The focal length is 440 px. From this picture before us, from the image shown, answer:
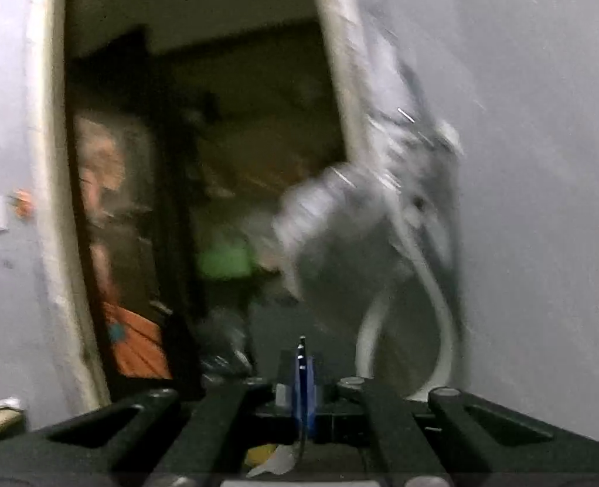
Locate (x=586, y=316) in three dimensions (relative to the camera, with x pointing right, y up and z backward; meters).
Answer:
(0.242, -0.060, -0.304)

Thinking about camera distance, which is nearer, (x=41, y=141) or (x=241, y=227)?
(x=41, y=141)

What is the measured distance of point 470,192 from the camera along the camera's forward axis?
0.609 meters

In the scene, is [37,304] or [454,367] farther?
[37,304]

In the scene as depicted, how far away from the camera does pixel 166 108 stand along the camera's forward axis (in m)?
1.963

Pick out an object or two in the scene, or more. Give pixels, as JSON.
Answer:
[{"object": "fork", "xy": [277, 464]}]

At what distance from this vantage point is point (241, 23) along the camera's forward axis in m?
2.025

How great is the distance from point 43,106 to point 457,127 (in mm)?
954

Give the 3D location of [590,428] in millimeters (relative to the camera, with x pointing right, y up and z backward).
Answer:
(259, -162, -296)

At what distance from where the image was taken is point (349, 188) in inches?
26.97

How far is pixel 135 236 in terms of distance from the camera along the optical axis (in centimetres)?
174.6

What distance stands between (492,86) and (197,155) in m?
1.898

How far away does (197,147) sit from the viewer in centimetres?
215.9

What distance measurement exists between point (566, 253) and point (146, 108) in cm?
175.1

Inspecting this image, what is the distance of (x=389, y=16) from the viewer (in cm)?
80.6

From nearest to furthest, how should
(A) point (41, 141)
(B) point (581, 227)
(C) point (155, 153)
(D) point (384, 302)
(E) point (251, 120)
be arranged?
(B) point (581, 227), (D) point (384, 302), (A) point (41, 141), (C) point (155, 153), (E) point (251, 120)

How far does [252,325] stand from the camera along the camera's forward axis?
1301 mm

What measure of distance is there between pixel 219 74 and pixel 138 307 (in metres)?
1.257
